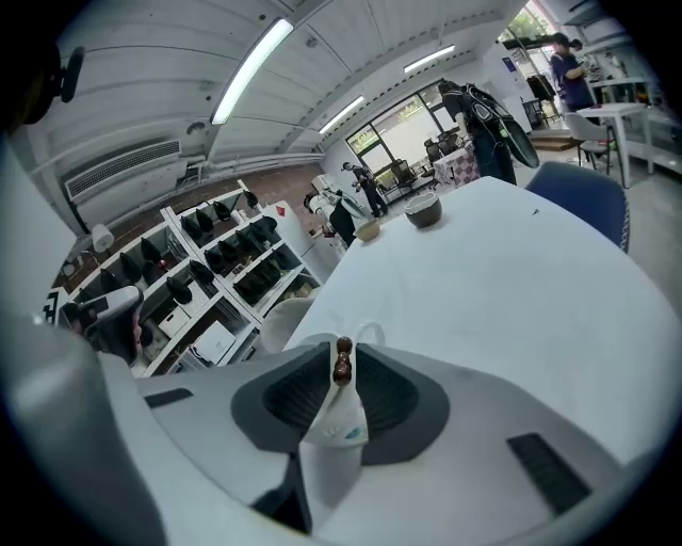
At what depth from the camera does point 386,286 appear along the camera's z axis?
32.5 cm

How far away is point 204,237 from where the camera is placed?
1336 mm

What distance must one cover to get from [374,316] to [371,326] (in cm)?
2.2

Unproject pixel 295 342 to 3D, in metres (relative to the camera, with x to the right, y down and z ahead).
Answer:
(-0.113, 0.179, 0.353)

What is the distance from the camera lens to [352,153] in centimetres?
454.5

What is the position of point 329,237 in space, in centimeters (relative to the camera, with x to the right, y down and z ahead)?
(-26.6, -58.7, 310.8)

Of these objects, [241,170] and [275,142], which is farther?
[275,142]

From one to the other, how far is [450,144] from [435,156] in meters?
0.630

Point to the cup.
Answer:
[339, 421]

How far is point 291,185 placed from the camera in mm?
3740

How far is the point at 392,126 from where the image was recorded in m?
3.823

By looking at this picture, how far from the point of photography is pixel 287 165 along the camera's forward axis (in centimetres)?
378.5

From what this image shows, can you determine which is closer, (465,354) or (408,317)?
(465,354)

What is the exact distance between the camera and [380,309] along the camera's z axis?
0.919 ft

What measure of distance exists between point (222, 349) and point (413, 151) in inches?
242.37

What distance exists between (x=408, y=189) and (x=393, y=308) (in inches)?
210.95

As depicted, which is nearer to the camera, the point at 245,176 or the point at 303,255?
the point at 303,255

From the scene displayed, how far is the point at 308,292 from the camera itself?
234.9 cm
